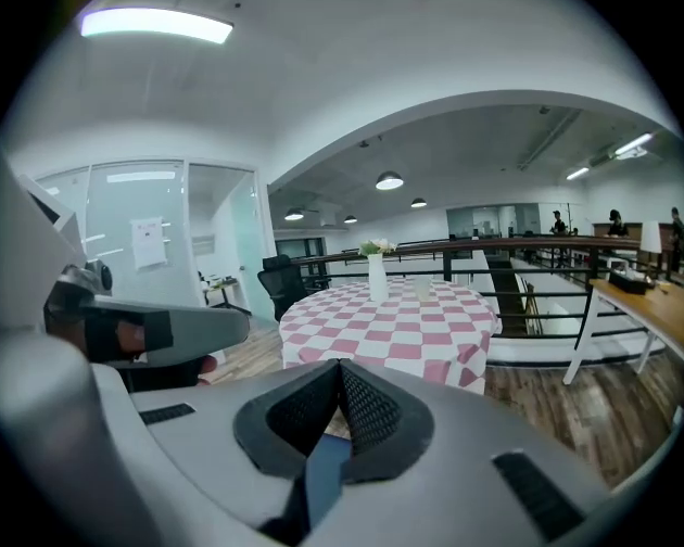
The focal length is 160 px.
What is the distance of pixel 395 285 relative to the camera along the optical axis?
3.371 ft

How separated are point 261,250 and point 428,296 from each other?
2.11 metres

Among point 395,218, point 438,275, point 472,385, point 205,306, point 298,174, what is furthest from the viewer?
point 395,218

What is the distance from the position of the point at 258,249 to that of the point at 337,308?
1.84m

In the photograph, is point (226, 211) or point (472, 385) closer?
point (472, 385)

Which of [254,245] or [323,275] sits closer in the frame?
[323,275]

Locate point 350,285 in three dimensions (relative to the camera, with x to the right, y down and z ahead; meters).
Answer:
(0.060, 0.092, 1.196)

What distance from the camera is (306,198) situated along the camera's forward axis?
5.25 metres

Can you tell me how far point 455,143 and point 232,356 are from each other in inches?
227.61

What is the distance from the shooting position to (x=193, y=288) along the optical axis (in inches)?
53.47

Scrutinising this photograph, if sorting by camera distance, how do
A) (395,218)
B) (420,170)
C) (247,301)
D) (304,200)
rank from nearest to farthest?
(247,301), (420,170), (304,200), (395,218)

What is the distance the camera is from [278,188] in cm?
220.5

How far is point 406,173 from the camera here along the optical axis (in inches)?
170.85

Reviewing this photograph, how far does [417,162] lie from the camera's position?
3.75 m

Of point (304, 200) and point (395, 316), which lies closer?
point (395, 316)

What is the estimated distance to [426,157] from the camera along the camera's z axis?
11.564 feet

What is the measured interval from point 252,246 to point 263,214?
0.52 m

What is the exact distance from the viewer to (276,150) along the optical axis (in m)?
1.90

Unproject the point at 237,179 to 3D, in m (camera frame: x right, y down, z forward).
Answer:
(-1.517, -1.373, 1.965)

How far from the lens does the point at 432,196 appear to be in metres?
5.12

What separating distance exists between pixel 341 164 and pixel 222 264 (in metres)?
3.82

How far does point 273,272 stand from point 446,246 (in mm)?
1709

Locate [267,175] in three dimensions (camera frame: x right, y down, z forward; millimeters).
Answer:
(-1061, -1413, 2038)
